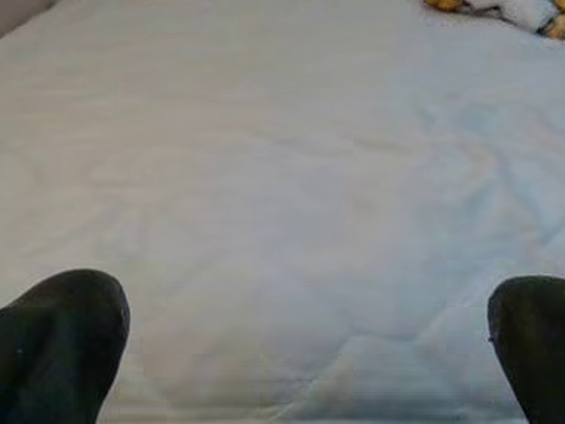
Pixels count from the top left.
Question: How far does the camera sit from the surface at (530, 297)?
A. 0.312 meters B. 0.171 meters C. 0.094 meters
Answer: C

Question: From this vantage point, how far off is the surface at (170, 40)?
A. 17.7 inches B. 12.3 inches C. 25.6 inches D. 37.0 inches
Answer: D

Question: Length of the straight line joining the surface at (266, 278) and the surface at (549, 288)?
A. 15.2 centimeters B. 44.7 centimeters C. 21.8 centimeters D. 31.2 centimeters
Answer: D

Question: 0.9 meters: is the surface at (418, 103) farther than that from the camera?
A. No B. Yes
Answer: A

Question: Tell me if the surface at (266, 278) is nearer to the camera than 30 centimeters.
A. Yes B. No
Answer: B

